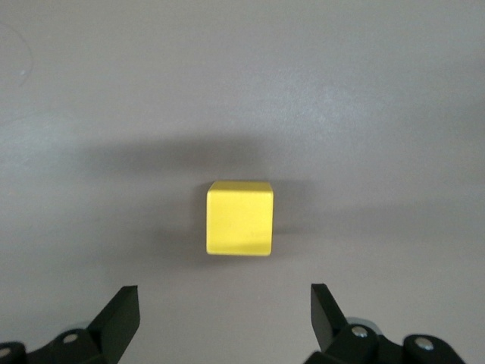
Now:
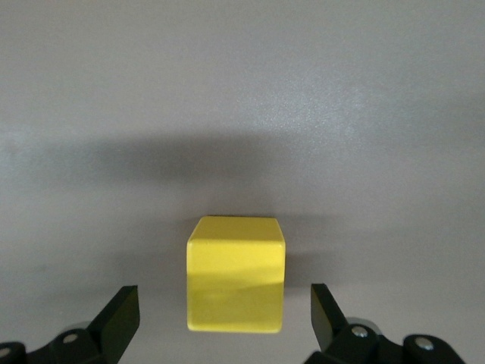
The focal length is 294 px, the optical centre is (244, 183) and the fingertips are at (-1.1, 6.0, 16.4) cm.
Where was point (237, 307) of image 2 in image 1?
[241, 236]
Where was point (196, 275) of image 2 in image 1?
[213, 213]
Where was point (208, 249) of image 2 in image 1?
[221, 196]
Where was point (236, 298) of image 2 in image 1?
[240, 229]
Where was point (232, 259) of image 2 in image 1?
[238, 202]
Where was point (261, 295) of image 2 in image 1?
[257, 227]
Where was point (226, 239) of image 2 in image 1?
[233, 190]
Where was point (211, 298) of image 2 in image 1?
[223, 229]
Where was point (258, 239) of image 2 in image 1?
[255, 190]
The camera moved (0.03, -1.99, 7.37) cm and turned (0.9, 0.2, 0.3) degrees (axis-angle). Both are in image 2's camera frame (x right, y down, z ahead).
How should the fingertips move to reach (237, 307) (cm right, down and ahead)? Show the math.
In image 1: (241, 236)
Lens distortion: small
Without the rotation = (241, 236) rotated by (-0.9, -0.2, -0.3) degrees = (240, 241)
Parallax in y = 241 − 307 = -66 px
Pixels from centre = 241 − 183 = 58 px
Depth = (focal length × move down − pixels from centre × move ahead) ÷ parallax = (294 × (-1.99) − 58 × 7.37) ÷ (-66) = (-585.06 − 427.46) ÷ (-66) = -1012.52 ÷ (-66) = 15.3 cm
Right of the camera = (x − centre x) × depth ÷ focal length = (237 − 244) × 15.3 ÷ 294 = -0.4 cm
Down from the camera = (y − centre y) × depth ÷ focal length = (307 − 183) × 15.3 ÷ 294 = 6.5 cm
From the fingertips = (right, down, depth) − fingertips = (-0.4, 6.5, 15.3) − (-1.1, 6.0, 16.4) = (0.7, 0.5, -1.1) cm
Is that point where the fingertips would close? yes
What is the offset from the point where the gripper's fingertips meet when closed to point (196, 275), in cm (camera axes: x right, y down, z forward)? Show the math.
In image 1: (213, 213)
Lens distortion: small
Without the rotation = (213, 213) rotated by (-0.9, -0.2, -0.3) degrees = (212, 218)
Parallax in y = 218 − 275 = -57 px
Pixels from centre = 218 − 183 = 35 px
Depth = (focal length × move down − pixels from centre × move ahead) ÷ parallax = (294 × (-1.99) − 35 × 7.37) ÷ (-57) = (-585.06 − 257.95) ÷ (-57) = -843.01 ÷ (-57) = 14.8 cm
Right of the camera = (x − centre x) × depth ÷ focal length = (196 − 244) × 14.8 ÷ 294 = -2.4 cm
Down from the camera = (y − centre y) × depth ÷ focal length = (275 − 183) × 14.8 ÷ 294 = 4.6 cm
From the fingertips = (right, down, depth) − fingertips = (-2.4, 4.6, 14.8) − (-1.1, 6.0, 16.4) = (-1.3, -1.4, -1.6) cm
Is that point where the fingertips would close? maybe
